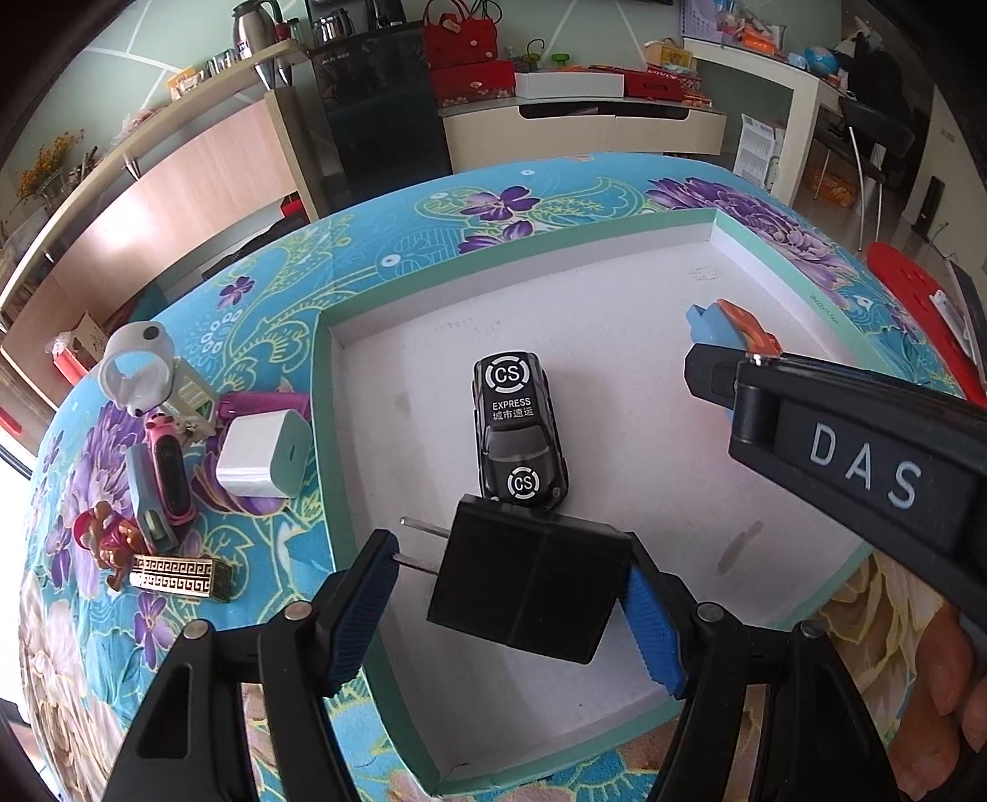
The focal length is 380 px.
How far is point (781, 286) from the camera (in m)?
0.20
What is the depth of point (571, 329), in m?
0.20
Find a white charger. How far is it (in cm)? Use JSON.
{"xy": [263, 457], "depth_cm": 15.3}
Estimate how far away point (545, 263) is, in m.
0.22
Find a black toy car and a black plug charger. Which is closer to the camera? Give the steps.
Black toy car: at (519, 426), depth ≈ 14.0 cm
Black plug charger: at (531, 587), depth ≈ 10.1 cm
Compare the depths: 10.1 < 14.0
Closer: black plug charger
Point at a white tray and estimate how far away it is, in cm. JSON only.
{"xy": [617, 297], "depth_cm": 21.0}
